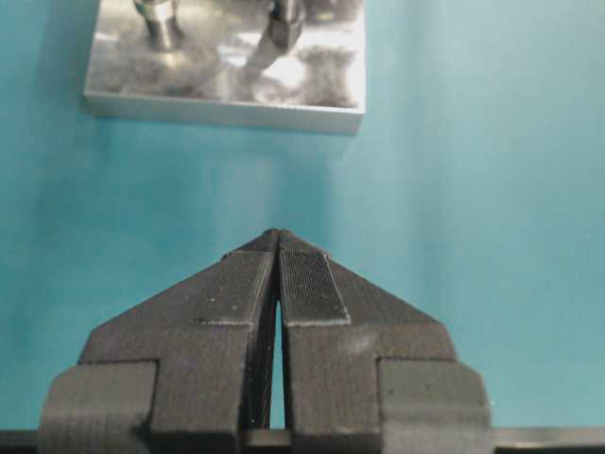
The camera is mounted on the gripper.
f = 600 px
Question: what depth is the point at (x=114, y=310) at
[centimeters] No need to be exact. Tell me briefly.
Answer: Looks like 29 cm.

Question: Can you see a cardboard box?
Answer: No

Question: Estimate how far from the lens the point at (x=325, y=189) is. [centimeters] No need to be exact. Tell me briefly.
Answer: 32 cm or so.

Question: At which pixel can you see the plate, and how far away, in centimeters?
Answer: (x=227, y=90), 32 cm

